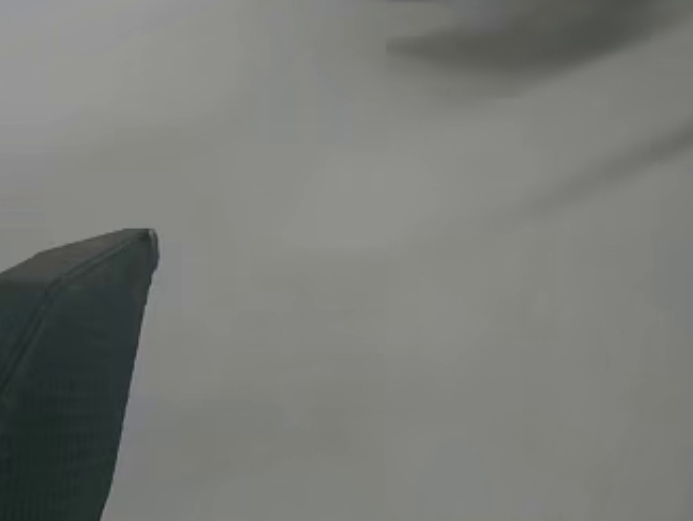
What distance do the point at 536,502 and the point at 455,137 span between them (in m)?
0.089

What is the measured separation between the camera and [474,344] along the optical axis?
0.179m

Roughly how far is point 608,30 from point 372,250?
0.098 meters

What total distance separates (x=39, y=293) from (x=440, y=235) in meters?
0.128

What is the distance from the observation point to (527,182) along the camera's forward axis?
20.3 cm

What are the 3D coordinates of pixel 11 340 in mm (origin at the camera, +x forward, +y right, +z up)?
(69, -27, -6)

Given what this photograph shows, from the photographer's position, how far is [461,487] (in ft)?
0.537

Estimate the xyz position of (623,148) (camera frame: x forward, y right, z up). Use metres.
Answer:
(0.211, 0.071, 0.029)

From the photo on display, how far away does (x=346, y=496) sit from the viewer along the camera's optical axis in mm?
160

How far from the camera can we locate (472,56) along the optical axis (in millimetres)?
219

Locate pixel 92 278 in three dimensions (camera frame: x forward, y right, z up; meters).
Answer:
(0.085, -0.025, -0.002)

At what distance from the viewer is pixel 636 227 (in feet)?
0.656

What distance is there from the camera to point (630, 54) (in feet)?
0.736

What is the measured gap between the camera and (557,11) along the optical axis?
0.228 meters

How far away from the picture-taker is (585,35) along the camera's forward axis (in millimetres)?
226

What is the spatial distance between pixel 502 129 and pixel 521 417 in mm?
75
